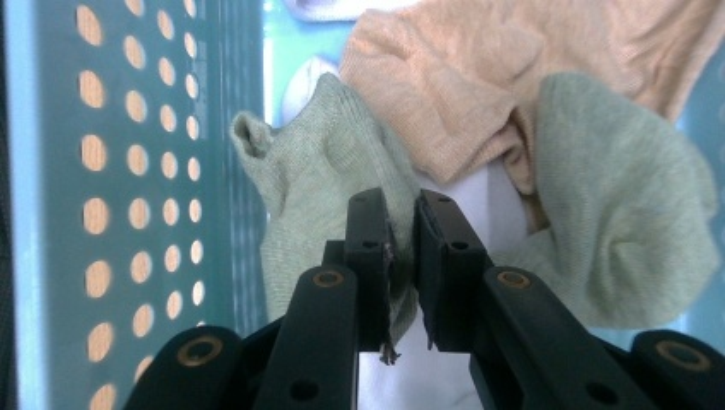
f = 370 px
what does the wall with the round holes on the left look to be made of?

plastic

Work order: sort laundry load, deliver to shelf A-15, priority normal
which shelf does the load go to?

A-15

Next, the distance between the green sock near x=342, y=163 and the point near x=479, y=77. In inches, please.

I get 2.9 inches.

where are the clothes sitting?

inside a blue basket

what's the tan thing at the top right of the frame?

a piece of knit fabric, maybe a sock

